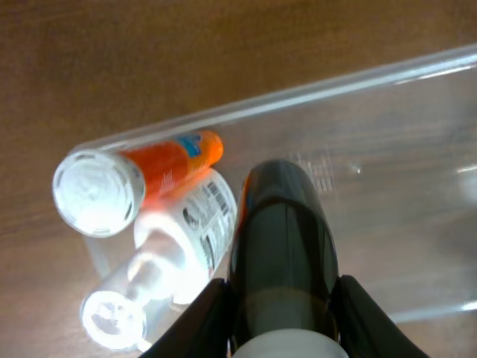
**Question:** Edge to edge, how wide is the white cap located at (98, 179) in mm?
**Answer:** 34 mm.

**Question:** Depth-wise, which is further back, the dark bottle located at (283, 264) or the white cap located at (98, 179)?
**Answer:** The white cap.

